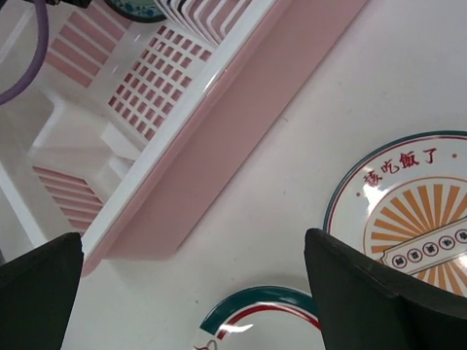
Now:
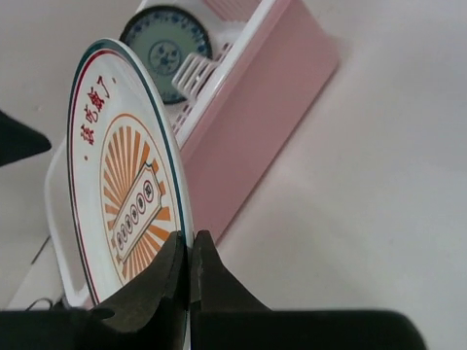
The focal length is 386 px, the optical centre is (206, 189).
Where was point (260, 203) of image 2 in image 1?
[279, 148]
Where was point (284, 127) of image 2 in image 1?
[318, 58]
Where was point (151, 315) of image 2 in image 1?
on the gripper
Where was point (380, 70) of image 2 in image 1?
out of view
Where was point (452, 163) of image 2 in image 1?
out of view
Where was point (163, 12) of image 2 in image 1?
out of view
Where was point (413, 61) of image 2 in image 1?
out of view
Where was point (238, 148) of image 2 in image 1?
[276, 77]
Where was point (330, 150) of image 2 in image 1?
[373, 88]
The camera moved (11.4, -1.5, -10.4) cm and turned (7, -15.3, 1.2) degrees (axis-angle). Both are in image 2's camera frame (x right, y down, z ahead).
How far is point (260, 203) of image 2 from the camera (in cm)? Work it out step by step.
Match in image 1: (279, 148)
Lens distortion: small
Without the rotation = (279, 148) rotated by (-7, 15.3, -1.2) degrees = (393, 191)
Parallax in x = 393 - 260 = 133 px
Pixels from centre = 393 - 206 = 187 px
Depth = (focal length × move right - pixels from centre × move ahead) / parallax = (386 × 11.4 - 187 × (-10.4)) / 133 = (4400.4 - (-1944.8)) / 133 = 6345.2 / 133 = 47.7 cm
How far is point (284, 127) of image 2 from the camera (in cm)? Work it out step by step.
Match in image 1: (318, 58)
Lens distortion: small
Without the rotation = (318, 58) rotated by (-7, 15.3, -1.2) degrees = (433, 93)
Parallax in x = 433 - 284 = 149 px
Pixels from centre = 433 - 206 = 227 px
Depth = (focal length × move right - pixels from centre × move ahead) / parallax = (386 × 11.4 - 227 × (-10.4)) / 149 = (4400.4 - (-2360.8)) / 149 = 6761.2 / 149 = 45.4 cm
